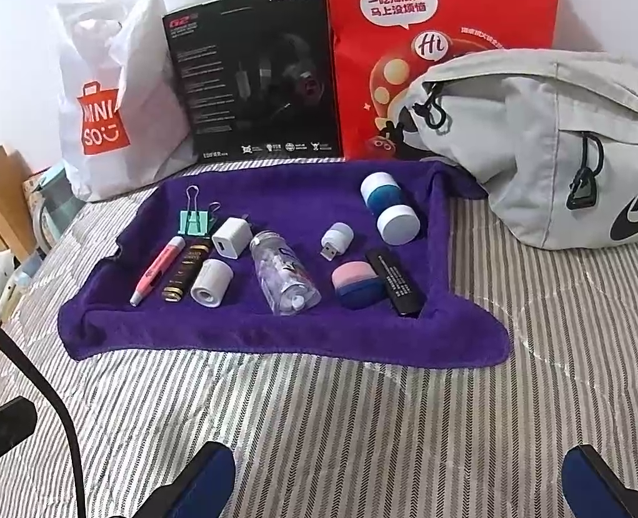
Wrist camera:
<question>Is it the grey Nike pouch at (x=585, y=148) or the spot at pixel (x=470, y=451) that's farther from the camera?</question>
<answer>grey Nike pouch at (x=585, y=148)</answer>
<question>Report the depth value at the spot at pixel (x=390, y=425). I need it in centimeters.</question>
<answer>22.9</answer>
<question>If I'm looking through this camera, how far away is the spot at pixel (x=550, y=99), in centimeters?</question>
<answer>23.8</answer>
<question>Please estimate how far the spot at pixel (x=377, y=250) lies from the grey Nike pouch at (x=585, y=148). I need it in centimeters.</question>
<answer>19.6</answer>
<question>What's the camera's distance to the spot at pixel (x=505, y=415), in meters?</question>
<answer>0.216</answer>
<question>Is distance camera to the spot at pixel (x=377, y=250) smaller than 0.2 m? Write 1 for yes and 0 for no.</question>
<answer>0</answer>
